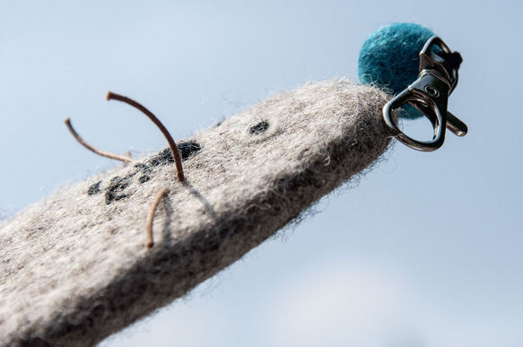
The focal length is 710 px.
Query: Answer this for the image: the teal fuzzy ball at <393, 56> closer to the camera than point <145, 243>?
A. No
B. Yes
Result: A. No
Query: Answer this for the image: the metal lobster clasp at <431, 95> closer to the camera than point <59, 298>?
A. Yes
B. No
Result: B. No
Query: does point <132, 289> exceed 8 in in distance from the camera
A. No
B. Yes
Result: A. No
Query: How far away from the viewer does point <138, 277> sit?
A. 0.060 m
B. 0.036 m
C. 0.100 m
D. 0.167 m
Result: D. 0.167 m
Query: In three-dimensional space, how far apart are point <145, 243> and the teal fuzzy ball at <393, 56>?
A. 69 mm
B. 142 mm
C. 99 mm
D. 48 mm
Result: C. 99 mm
